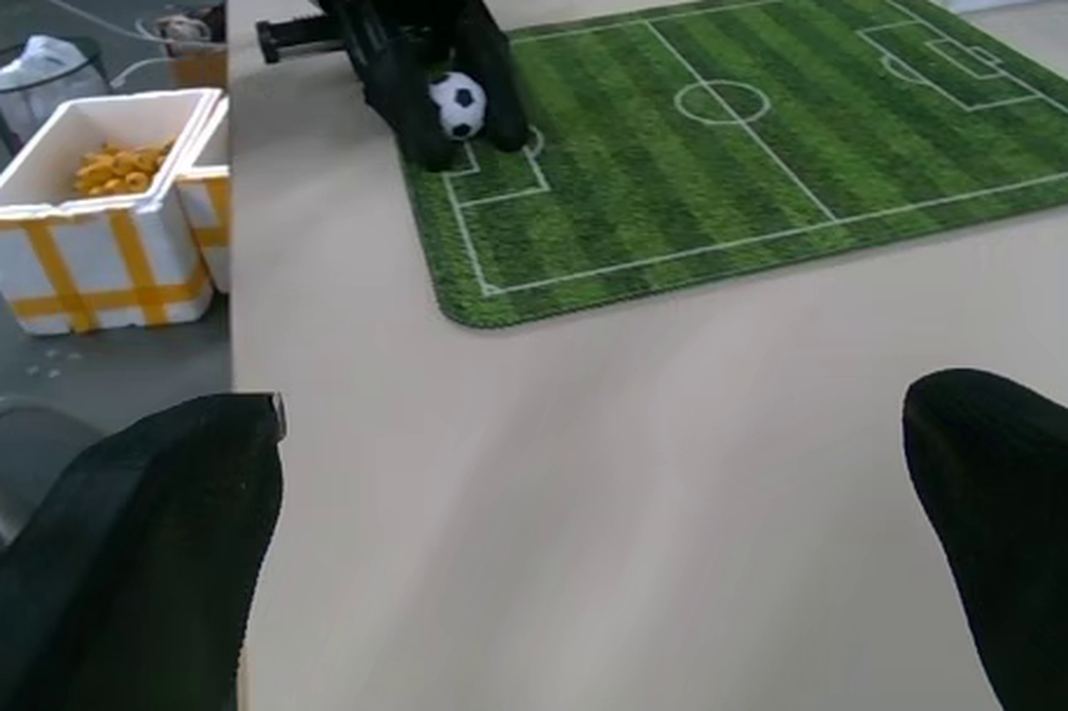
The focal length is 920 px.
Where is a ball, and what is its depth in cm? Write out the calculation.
Pixel: (458, 92)
Edges: (449, 73), (474, 136)
Apparent span = √((474 − 449)² + (136 − 73)²) = 68 px
Real span ≈ 2.3 cm
Depth = focal length × real span ÷ apparent span = 920 × 2.3 ÷ 68 = 31.1 cm
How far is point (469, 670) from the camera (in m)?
0.164
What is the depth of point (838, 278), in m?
0.245
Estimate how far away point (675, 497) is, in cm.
19.2
